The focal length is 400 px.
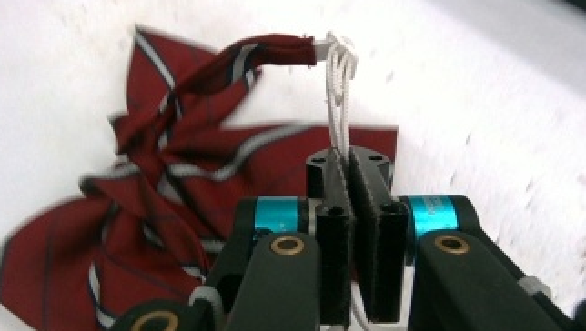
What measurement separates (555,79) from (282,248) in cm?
15.6

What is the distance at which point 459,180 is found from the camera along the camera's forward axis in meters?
0.152

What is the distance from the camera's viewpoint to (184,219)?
0.488ft

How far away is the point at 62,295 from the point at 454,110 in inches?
6.60

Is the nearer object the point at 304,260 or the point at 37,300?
the point at 304,260

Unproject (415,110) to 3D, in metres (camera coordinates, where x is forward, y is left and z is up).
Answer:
(0.166, -0.052, 0.023)

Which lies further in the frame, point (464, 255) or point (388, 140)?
point (388, 140)

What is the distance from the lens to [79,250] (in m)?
0.147

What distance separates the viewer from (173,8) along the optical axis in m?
0.202

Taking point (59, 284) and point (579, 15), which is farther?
point (579, 15)

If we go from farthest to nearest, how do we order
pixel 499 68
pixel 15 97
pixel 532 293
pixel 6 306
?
1. pixel 15 97
2. pixel 499 68
3. pixel 6 306
4. pixel 532 293

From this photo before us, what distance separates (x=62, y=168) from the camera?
0.566 feet

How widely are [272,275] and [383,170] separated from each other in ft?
0.160

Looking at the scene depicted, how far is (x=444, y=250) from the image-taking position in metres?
0.068

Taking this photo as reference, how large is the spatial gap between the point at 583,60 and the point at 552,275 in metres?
0.096

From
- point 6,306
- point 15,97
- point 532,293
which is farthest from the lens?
point 15,97

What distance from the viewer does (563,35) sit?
172mm

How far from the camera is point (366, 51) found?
0.590 feet

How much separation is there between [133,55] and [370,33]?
105 mm

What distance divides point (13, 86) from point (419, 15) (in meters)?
0.198

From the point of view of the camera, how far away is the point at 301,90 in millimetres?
175

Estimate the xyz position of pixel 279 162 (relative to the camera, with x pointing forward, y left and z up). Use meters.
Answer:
(0.157, 0.005, 0.001)

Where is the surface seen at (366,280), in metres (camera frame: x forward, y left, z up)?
(0.087, -0.016, -0.026)
